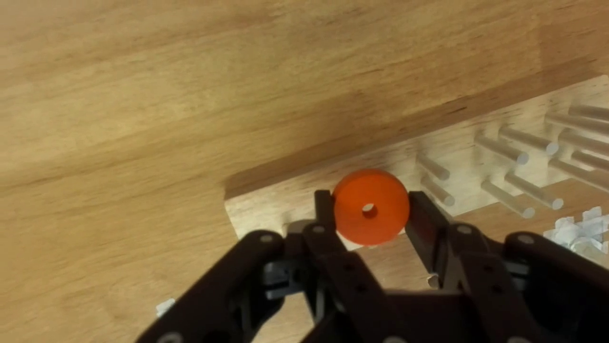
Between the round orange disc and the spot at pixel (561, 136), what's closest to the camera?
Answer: round orange disc
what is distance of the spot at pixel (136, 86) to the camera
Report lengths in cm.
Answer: 17.0
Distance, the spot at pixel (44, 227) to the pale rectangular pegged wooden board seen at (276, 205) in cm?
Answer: 12.4
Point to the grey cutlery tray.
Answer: No grey cutlery tray in view.
